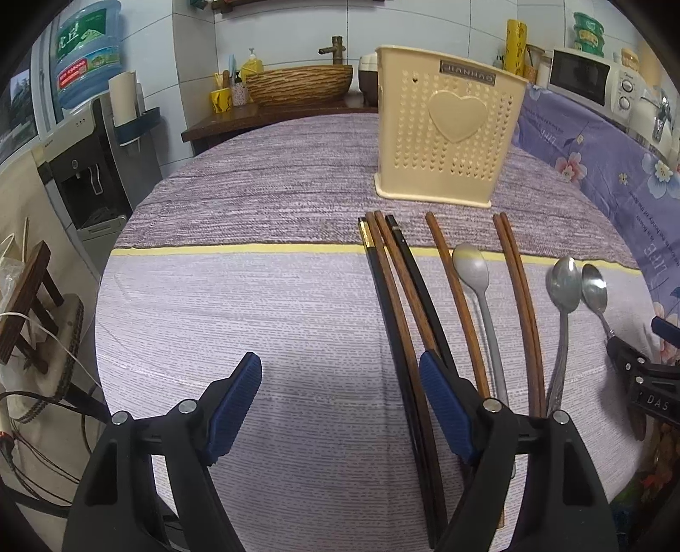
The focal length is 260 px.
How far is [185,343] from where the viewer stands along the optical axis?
0.145m

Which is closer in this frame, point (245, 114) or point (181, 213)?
point (181, 213)

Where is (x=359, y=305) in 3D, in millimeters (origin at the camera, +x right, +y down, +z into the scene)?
(12, 13, 166)

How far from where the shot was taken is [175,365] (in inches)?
5.27

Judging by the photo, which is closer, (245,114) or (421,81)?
(421,81)

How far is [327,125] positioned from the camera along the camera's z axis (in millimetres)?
462

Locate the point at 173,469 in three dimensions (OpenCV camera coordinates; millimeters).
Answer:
(-43, 47, 44)

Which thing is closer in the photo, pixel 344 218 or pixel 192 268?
pixel 192 268

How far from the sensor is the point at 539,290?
0.172 m

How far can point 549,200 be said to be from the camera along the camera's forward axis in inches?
11.12

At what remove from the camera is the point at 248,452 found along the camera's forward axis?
0.105 meters

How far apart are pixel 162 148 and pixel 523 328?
110.9 cm

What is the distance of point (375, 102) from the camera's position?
2.157 feet

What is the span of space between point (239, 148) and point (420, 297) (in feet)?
1.333

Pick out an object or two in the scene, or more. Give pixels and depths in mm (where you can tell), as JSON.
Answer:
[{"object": "cream perforated utensil holder", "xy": [446, 131], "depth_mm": 193}, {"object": "grey spoon", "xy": [474, 271], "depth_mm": 169}, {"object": "water dispenser", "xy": [89, 140]}, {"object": "round table", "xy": [238, 314], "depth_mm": 162}, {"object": "wooden stool", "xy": [25, 305]}]

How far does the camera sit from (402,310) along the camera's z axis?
157mm

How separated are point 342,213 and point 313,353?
141mm

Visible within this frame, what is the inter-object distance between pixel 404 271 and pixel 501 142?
6.82 inches
